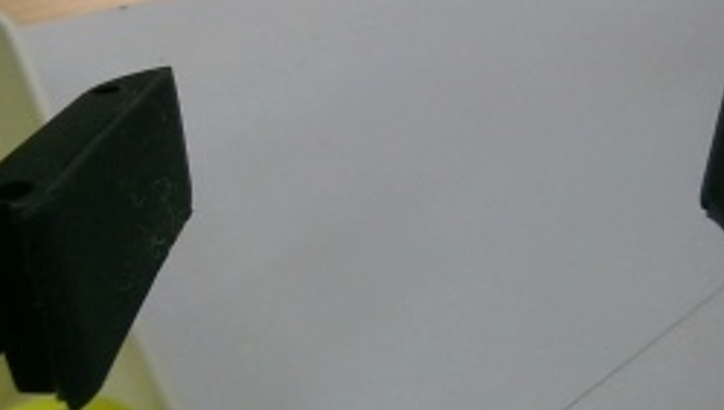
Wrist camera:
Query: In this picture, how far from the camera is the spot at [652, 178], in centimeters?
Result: The z-distance from the camera to the spot at [652, 178] is 32.8 centimetres.
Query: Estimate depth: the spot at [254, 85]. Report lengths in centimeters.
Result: The range from the camera to the spot at [254, 85] is 33.2 centimetres.
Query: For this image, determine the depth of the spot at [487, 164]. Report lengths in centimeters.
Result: The spot at [487, 164] is at a depth of 32.0 centimetres.
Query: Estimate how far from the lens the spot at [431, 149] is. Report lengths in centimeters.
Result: The spot at [431, 149] has a depth from the camera of 32.0 centimetres.
